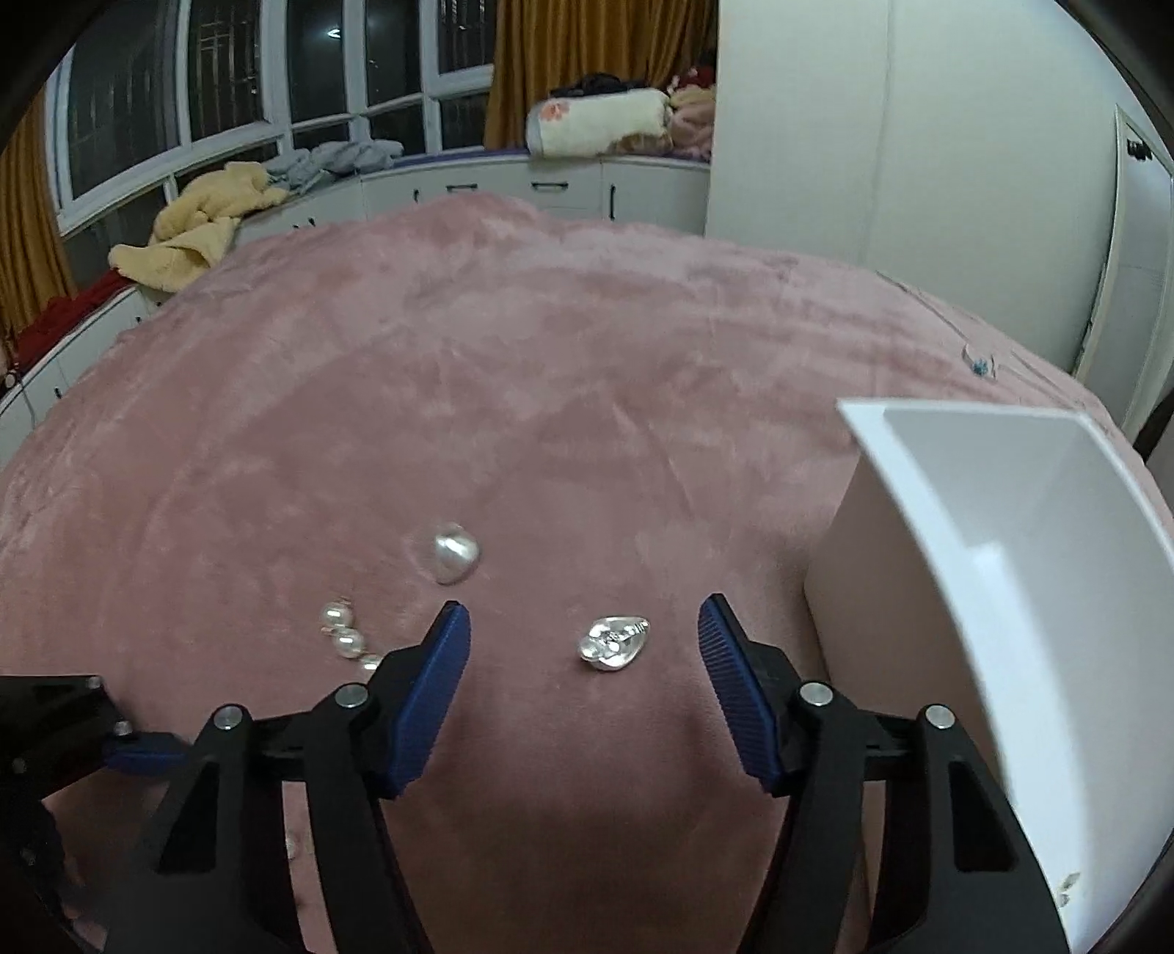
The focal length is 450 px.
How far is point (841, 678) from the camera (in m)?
0.14
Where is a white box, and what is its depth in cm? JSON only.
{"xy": [954, 587], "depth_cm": 7.6}
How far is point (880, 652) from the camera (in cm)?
11.4
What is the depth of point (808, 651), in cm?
16.0
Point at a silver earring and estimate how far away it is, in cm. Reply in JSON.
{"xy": [614, 643], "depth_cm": 15.6}
